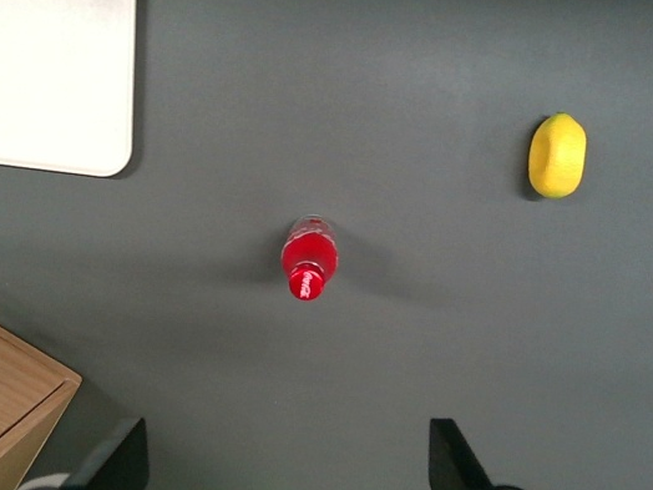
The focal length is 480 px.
**farther from camera: point (x=50, y=46) than point (x=214, y=440)?**
no

**distance from camera to point (x=57, y=242), in centimetres? Tell me briefly.**
Maybe 55.5 centimetres.

**Quick one: point (x=586, y=334) nearer the lens than point (x=566, y=161)?**
no

**How far is it from point (x=359, y=66) over to point (x=50, y=46), in centimetres? Tell me briefly.**
~33.2 centimetres

**I need to know if point (x=44, y=400) is closer than 40 centimetres to the camera.**
no

